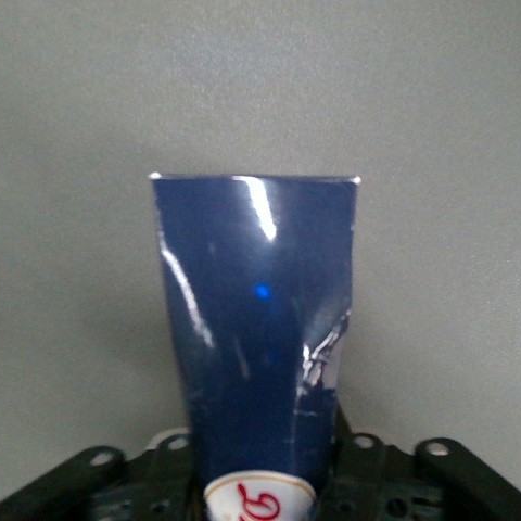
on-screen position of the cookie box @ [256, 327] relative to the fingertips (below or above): above
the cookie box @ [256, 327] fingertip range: 0.08 meters
